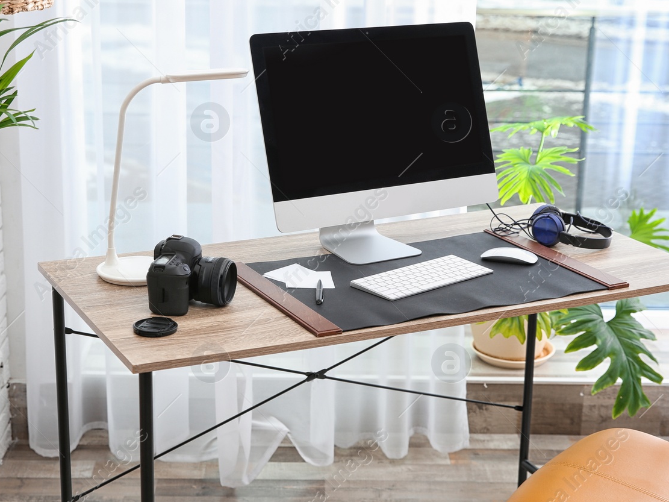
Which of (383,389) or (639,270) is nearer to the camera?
(639,270)

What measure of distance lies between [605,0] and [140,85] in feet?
5.66

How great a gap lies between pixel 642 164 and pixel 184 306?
6.24 feet

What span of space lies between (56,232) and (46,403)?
0.52 m

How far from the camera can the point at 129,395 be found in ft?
8.75

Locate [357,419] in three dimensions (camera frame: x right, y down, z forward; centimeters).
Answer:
(7, 53, 278)

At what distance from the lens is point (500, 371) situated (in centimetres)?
286

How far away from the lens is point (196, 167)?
2.61 m

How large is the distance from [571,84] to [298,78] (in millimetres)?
1445

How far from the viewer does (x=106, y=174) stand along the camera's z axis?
8.30ft

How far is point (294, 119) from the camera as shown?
1801mm

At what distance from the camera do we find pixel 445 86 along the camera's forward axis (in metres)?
1.95

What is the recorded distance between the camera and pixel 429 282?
1.77 meters

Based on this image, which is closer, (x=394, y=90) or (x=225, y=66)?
(x=394, y=90)

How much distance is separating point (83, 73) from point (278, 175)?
3.09 feet

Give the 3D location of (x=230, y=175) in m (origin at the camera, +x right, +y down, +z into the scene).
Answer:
(-0.29, -0.21, 2.51)

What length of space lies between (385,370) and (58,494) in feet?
3.30

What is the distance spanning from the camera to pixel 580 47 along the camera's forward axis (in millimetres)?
2900

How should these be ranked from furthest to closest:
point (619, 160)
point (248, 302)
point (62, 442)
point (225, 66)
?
point (619, 160), point (225, 66), point (62, 442), point (248, 302)

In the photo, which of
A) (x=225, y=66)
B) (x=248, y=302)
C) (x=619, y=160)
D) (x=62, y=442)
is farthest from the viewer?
(x=619, y=160)

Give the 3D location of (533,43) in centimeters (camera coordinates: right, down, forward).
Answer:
(65, -68, 290)

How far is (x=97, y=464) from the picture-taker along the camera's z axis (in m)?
2.66

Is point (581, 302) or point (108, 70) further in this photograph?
point (108, 70)
